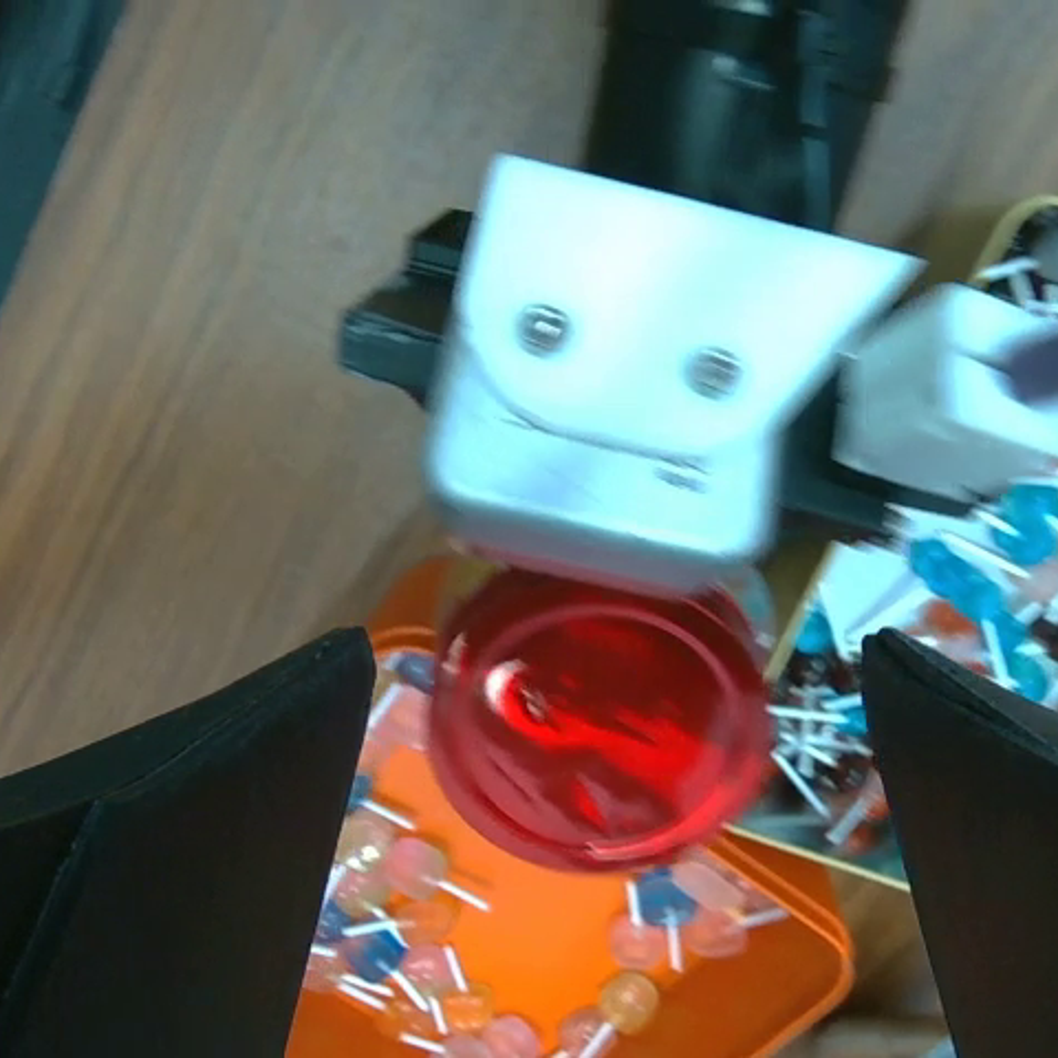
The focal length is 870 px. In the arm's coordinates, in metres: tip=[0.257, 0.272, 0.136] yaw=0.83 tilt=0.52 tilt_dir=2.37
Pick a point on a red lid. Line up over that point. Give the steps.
Red lid: at (598, 739)
Going straight down, the gripper lands at: (611, 646)
Offset right in the image ≈ -0.003 m
Offset up in the image ≈ -0.015 m
Image right, in the arm's axes = (cos(yaw), sin(yaw)) = (cos(0.83), sin(0.83)) = (0.675, 0.738)
Image up, in the arm's axes = (-sin(yaw), cos(yaw)) = (-0.738, 0.675)
Move = offset right · image right + offset up · image up = -0.003 · (0.675, 0.738) + (-0.015) · (-0.738, 0.675) = (0.009, -0.012) m
Target = tip + move = (0.257, 0.272) + (0.009, -0.012) = (0.266, 0.260) m
Length of the move = √(0.009² + (-0.012)²) = 0.015 m
Lined up before the move (within 0.02 m)? 0.015 < 0.02, so yes
